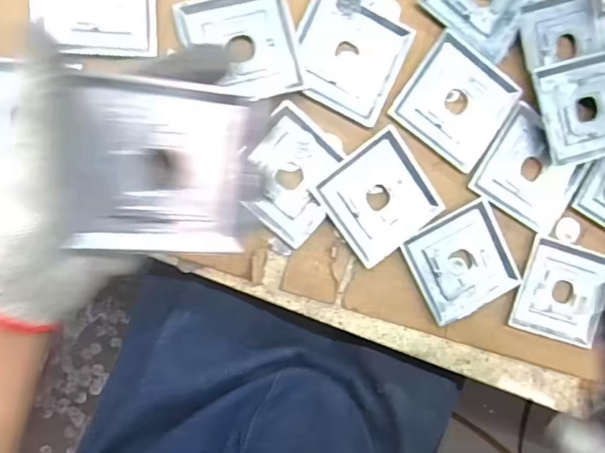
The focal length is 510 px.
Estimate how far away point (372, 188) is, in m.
0.442
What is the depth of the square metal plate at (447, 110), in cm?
45.1
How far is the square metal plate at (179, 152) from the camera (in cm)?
26.6
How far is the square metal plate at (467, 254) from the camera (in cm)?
46.6
